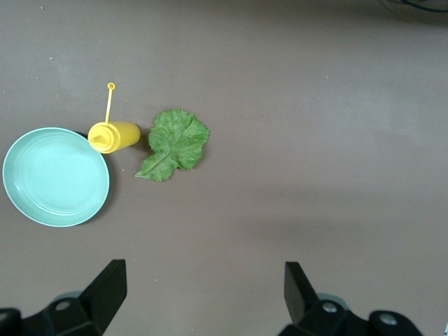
<question>Does the lettuce measure wider than 230 mm across?</question>
<answer>no</answer>
<question>How far is the bare mint-green plate from where the picture was taken, in mm? No need to be exact.</question>
<answer>Approximately 538 mm.</answer>
